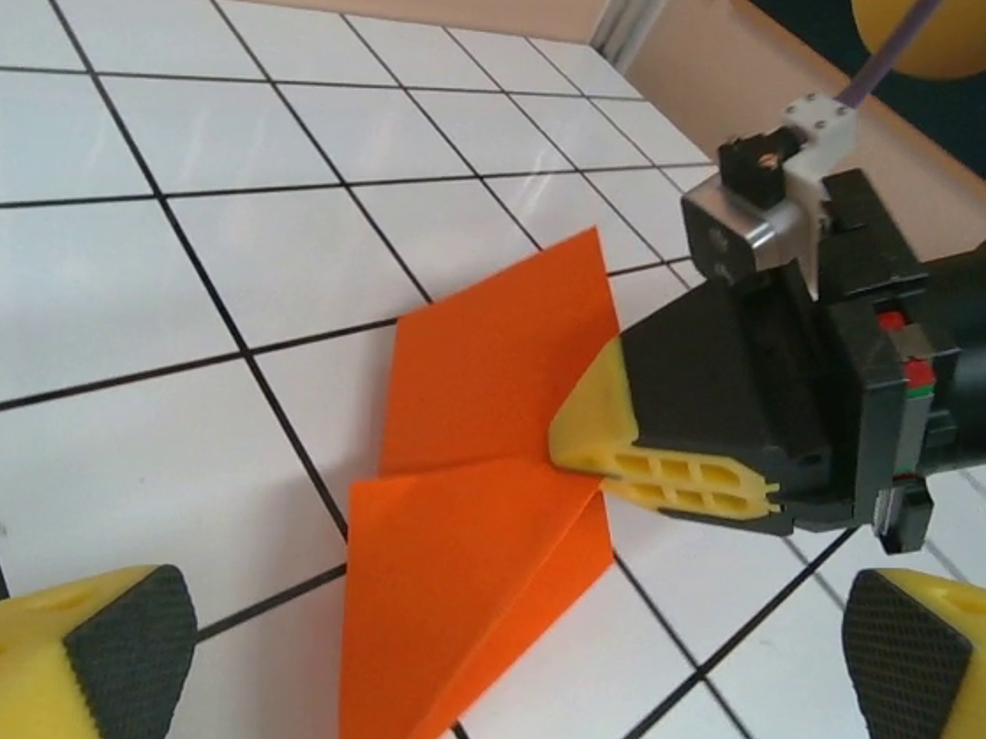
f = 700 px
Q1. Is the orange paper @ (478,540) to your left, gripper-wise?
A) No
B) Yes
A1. B

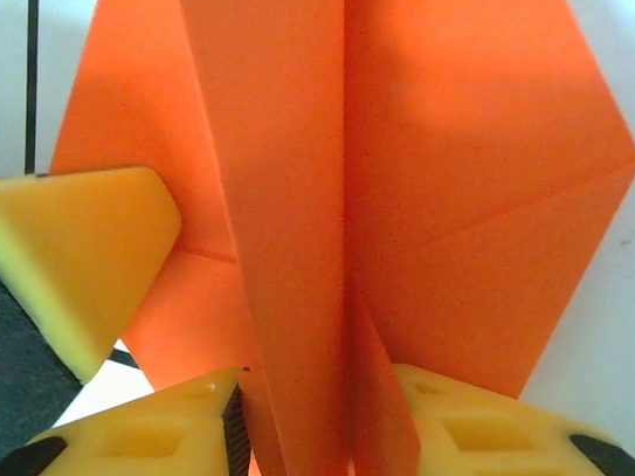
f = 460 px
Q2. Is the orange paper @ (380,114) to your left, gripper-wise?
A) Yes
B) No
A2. B

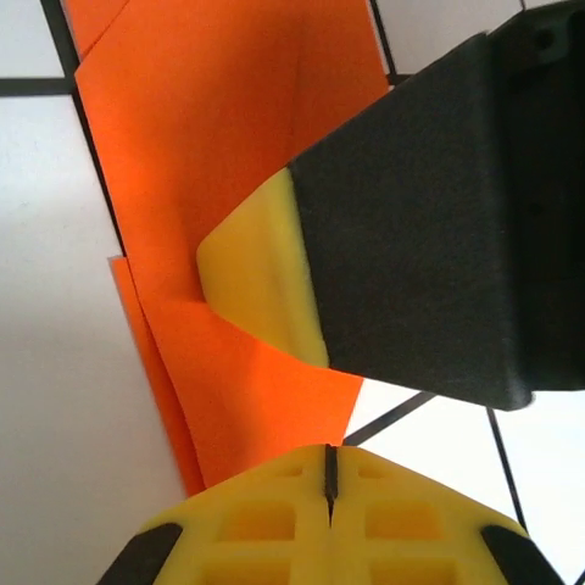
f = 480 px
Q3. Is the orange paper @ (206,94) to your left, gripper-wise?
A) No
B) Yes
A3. B

